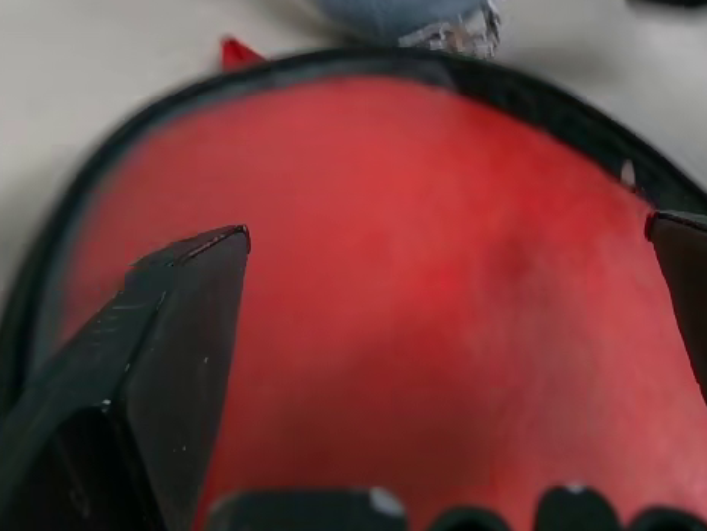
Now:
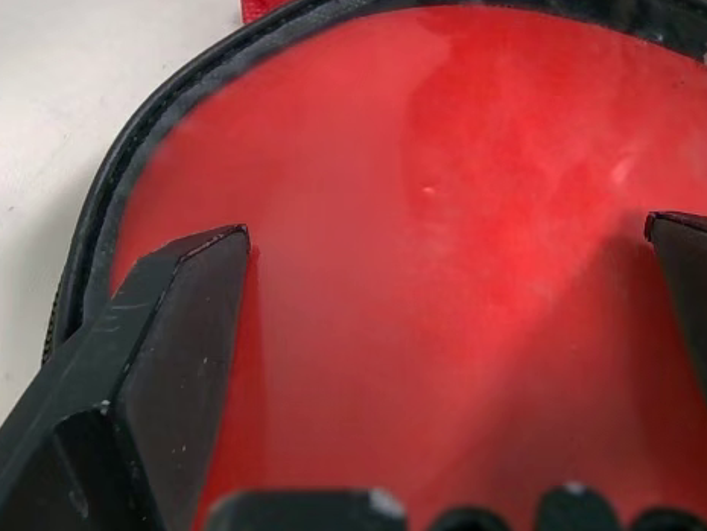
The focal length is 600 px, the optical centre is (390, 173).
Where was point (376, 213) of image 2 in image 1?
[336, 261]
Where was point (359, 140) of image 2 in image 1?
[330, 198]
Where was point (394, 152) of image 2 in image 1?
[357, 214]
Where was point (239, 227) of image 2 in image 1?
on the gripper
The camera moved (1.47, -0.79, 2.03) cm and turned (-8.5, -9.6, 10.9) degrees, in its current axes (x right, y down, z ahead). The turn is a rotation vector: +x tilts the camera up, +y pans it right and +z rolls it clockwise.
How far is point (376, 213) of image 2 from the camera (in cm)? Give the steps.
In image 1: (336, 261)
Lens distortion: small
With the camera's turn undone = (336, 261) rotated by (8.5, 9.6, -10.9) degrees = (445, 171)
Shift in x = 445 - 376 = 69 px
Pixels from centre = 445 - 390 = 55 px
Depth = (focal length * move right - pixels from centre * move ahead) / shift = (600 * 1.47 - 55 * 2.03) / 69 = (882 - 111.65) / 69 = 770.35 / 69 = 11.2 cm
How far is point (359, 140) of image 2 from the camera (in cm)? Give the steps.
In image 1: (330, 198)
Lens distortion: small
With the camera's turn undone = (330, 198) rotated by (8.5, 9.6, -10.9) degrees = (428, 110)
Shift in x = 428 - 359 = 69 px
Pixels from centre = 428 - 390 = 38 px
Depth = (focal length * move right - pixels from centre * move ahead) / shift = (600 * 1.47 - 38 * 2.03) / 69 = (882 - 77.14) / 69 = 804.86 / 69 = 11.7 cm
